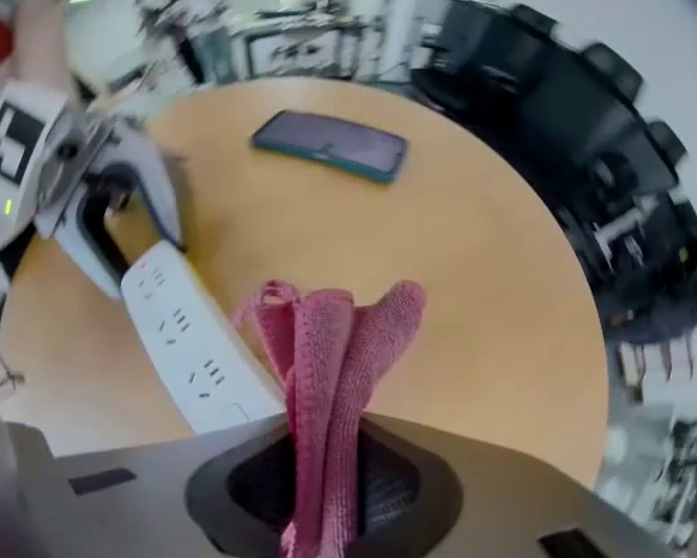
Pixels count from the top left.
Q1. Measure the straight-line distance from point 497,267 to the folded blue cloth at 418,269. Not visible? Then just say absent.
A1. absent

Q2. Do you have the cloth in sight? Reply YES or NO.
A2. YES

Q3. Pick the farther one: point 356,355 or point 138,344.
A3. Point 138,344

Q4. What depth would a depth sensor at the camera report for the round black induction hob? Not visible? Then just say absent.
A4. absent

